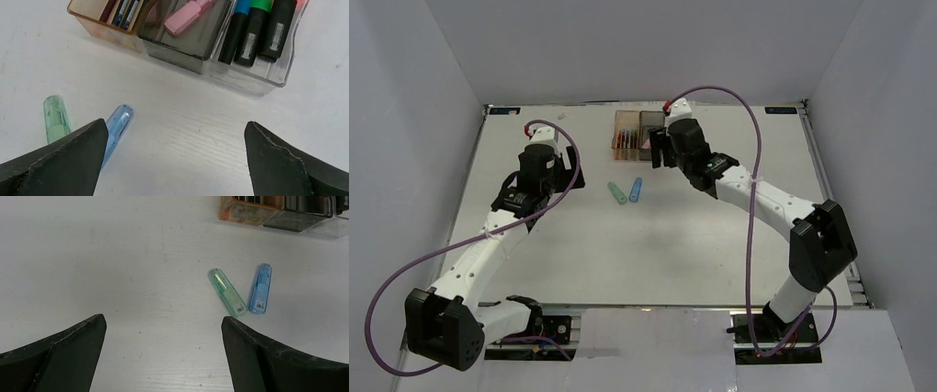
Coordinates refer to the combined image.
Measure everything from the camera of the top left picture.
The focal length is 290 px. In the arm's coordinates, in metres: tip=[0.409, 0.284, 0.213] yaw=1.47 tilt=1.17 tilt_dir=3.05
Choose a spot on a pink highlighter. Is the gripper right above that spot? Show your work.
Pink highlighter: at (192, 12)
Where the gripper would land: (185, 156)
Gap right in the picture ≈ 0.008 m
Gap up in the picture ≈ 0.173 m
Picture right, in the arm's axes = (cos(yaw), sin(yaw)) = (cos(1.47), sin(1.47)) = (0.101, 0.995)
Picture up, in the arm's axes = (-sin(yaw), cos(yaw)) = (-0.995, 0.101)
Move = gap right * picture right + gap up * picture up = 0.008 * (0.101, 0.995) + 0.173 * (-0.995, 0.101) = (-0.171, 0.025) m
Target = tip + move = (0.409, 0.284) + (-0.171, 0.025) = (0.238, 0.309) m
Length of the move = sqrt((-0.171)^2 + 0.025^2) = 0.173 m
Lined up (within 0.02 m)? 0.173 >= 0.02, so no
